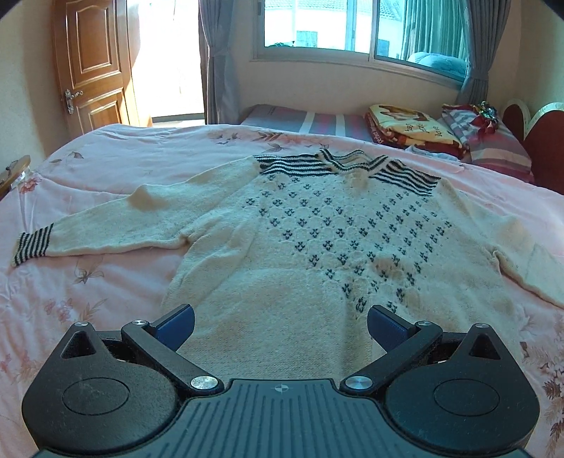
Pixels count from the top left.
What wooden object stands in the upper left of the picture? a door
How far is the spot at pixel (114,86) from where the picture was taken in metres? 1.587
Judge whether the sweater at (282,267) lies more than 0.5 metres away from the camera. no
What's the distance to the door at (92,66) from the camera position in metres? 1.272
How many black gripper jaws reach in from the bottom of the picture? two
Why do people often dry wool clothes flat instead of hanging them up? Wet wool is heavy and can stretch out of shape when hung.
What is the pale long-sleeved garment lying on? a pink floral bedspread
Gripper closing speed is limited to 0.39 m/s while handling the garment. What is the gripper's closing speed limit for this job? 0.39 m/s
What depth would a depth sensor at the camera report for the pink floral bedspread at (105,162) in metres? 0.459
